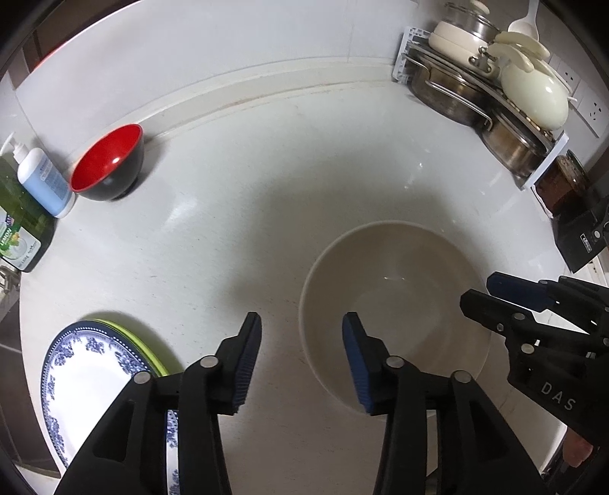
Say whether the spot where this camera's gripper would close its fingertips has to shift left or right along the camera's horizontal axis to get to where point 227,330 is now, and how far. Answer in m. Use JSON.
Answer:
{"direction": "left", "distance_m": 0.062}

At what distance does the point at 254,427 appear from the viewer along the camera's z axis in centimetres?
14.9

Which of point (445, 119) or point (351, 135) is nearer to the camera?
point (351, 135)

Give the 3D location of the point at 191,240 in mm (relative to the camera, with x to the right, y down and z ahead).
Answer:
(-111, -19, 217)

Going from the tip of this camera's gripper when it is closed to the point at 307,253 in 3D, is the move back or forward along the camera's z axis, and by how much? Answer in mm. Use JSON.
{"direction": "forward", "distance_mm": 85}

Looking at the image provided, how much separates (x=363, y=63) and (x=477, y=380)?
1.908 feet

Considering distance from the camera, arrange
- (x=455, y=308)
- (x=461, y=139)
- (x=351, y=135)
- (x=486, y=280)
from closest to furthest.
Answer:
(x=455, y=308), (x=486, y=280), (x=351, y=135), (x=461, y=139)

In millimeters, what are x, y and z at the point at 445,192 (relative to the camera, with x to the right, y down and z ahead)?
(193, -89, 262)

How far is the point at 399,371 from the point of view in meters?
0.069

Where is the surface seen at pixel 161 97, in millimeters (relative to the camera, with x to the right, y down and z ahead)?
(-222, -255, 255)

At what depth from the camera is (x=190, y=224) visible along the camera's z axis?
0.225m

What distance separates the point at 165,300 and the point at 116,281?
0.075 m

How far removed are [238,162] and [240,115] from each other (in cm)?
12.4

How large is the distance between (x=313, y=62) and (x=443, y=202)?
34.5 cm

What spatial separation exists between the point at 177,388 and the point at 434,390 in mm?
92

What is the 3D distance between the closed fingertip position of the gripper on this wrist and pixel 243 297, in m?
0.082

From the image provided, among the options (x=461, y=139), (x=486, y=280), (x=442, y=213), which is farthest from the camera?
(x=461, y=139)

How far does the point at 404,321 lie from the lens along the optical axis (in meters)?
0.186

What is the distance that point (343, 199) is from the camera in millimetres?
245

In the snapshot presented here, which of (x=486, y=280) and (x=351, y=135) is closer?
(x=486, y=280)

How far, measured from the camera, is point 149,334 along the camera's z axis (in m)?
0.175

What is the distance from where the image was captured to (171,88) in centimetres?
25.3

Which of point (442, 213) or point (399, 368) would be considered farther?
point (442, 213)

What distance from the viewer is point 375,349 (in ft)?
0.270

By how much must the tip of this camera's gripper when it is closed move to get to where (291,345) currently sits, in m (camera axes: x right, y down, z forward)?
(-0.008, 0.035, 0.050)

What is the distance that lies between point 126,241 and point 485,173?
544 mm

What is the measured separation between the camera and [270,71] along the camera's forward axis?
309 millimetres
